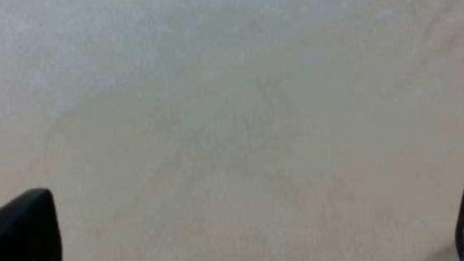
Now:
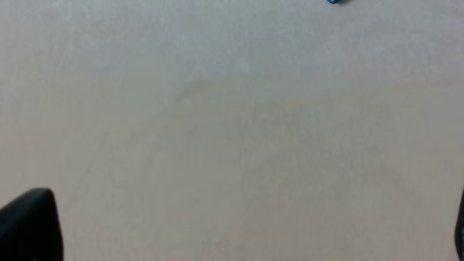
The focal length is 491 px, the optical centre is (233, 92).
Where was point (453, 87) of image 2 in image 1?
[309, 44]
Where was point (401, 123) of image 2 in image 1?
[273, 92]
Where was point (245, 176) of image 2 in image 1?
[140, 193]
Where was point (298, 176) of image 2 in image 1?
[192, 174]
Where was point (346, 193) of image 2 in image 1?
[242, 174]
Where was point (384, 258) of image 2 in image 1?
[291, 223]
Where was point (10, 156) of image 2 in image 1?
out of view
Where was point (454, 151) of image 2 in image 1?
[326, 103]
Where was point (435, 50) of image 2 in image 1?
[284, 15]
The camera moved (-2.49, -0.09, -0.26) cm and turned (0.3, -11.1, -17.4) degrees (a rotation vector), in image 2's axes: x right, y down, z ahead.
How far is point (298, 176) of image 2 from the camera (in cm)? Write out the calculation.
Match in image 1: (192, 174)
Lens distortion: small
Corrected for the turn = (192, 174) rotated by (-0.3, 11.1, 17.4) degrees = (263, 175)
Shift in x = 263 - 298 = -35 px
Pixels from centre = 263 - 233 = 30 px
Depth = (focal length * move right - pixels from centre * move ahead) / shift = (491 * (-2.49) - 30 * (-0.26)) / (-35) = (-1222.59 - (-7.8)) / (-35) = -1214.79 / (-35) = 34.7 cm
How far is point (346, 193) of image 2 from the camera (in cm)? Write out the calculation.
Match in image 1: (242, 174)
Lens distortion: small
Corrected for the turn = (242, 174) rotated by (-0.3, 11.1, 17.4) degrees = (311, 192)
Shift in x = 311 - 346 = -35 px
Pixels from centre = 311 - 233 = 78 px
Depth = (focal length * move right - pixels from centre * move ahead) / shift = (491 * (-2.49) - 78 * (-0.26)) / (-35) = (-1222.59 - (-20.28)) / (-35) = -1202.31 / (-35) = 34.4 cm
